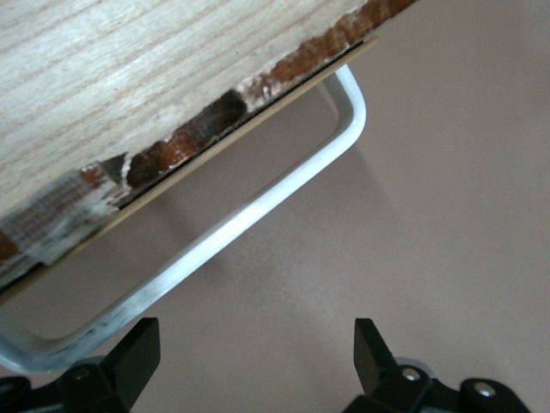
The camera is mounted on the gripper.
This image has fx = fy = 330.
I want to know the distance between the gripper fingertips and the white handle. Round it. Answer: roughly 9 centimetres
